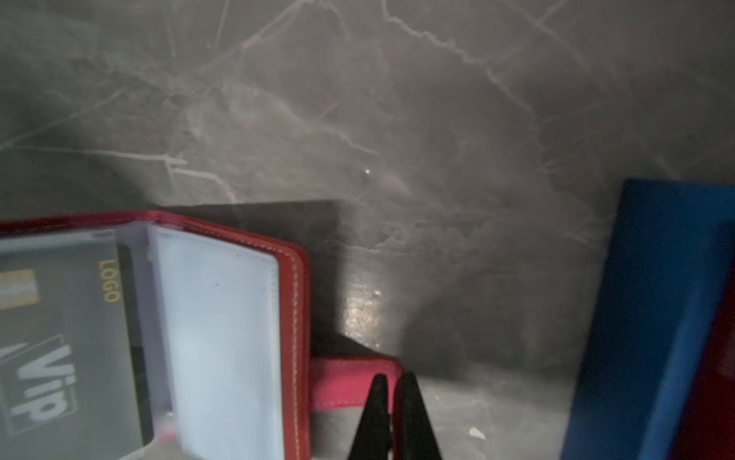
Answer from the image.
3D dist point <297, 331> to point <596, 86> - 0.109 m.
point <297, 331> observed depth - 0.092 m.
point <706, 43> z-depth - 0.065 m.
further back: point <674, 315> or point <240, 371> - Point <240, 371>.
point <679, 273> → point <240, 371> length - 0.129 m.
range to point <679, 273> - 0.062 m.
